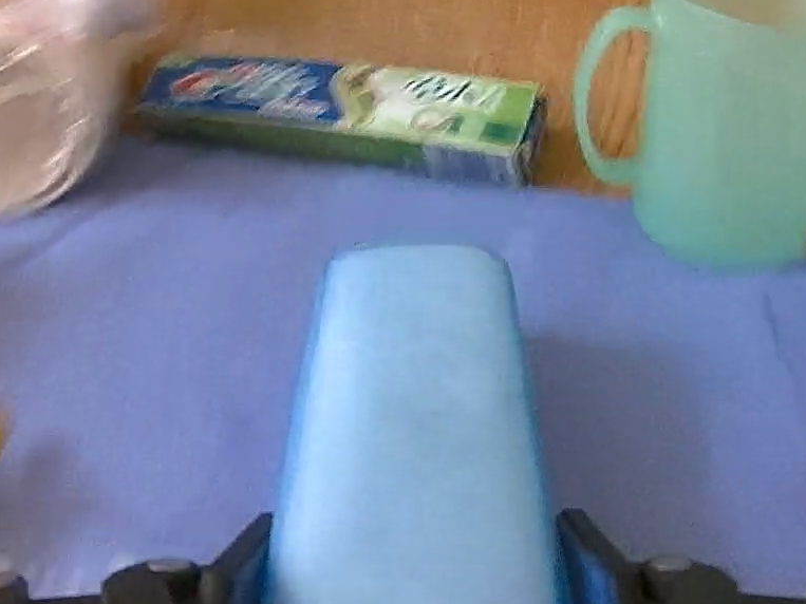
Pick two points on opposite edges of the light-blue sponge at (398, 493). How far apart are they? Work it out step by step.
Actual size ≈ 4.3 cm
Edges: (278, 493), (546, 493)
Size in the image = 546 - 278 = 268 px
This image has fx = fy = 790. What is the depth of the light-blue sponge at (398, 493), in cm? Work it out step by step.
Depth = focal length × actual size / size in the image = 790 × 4.3 / 268 = 12.7 cm
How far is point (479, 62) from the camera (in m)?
0.35
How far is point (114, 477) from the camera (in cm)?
17.4
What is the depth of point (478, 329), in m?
0.15
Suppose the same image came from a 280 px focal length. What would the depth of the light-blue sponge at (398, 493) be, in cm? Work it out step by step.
Depth = focal length × actual size / size in the image = 280 × 4.3 / 268 = 4.5 cm
